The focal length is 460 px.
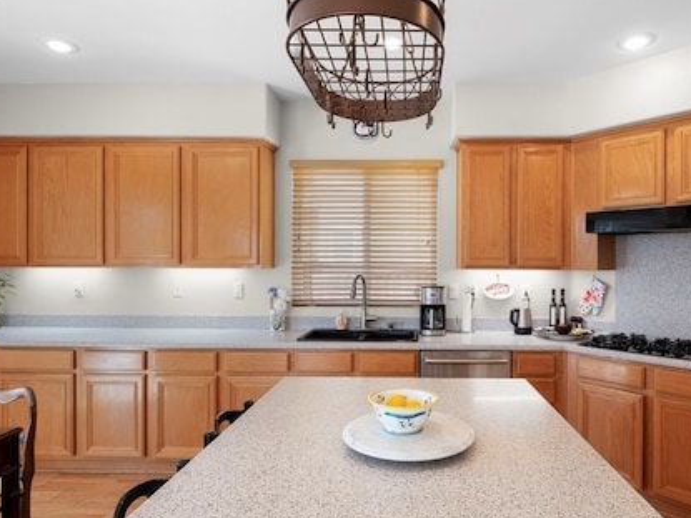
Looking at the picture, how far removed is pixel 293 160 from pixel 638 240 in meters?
2.60

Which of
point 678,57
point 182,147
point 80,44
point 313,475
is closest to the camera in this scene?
point 313,475

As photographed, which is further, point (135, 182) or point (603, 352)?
point (135, 182)

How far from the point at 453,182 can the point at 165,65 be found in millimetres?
2125

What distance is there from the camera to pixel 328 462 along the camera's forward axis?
114 centimetres

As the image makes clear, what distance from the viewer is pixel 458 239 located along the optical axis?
326 centimetres

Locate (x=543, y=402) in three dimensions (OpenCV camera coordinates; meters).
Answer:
(0.71, 0.51, 1.54)

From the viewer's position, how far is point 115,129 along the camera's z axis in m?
3.53

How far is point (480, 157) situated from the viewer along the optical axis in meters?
3.19

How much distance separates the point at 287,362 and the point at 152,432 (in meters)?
1.00

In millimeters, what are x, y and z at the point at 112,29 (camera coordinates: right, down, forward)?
(-1250, -1261, 2749)

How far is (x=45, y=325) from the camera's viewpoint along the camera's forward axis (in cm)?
390

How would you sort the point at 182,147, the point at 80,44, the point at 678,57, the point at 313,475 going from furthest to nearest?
the point at 182,147 → the point at 80,44 → the point at 678,57 → the point at 313,475

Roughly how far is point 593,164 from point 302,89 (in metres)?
2.13

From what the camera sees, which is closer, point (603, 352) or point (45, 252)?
point (603, 352)

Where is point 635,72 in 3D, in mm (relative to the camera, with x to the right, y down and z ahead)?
(1820, -1170, 2677)

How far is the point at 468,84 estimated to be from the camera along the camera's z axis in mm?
3173

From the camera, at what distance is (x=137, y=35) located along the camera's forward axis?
2.80 m

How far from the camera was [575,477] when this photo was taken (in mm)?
985

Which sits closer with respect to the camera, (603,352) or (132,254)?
(603,352)

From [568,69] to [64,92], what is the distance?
350 centimetres

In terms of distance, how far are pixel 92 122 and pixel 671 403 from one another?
415cm

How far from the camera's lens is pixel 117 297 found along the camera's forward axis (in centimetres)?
385
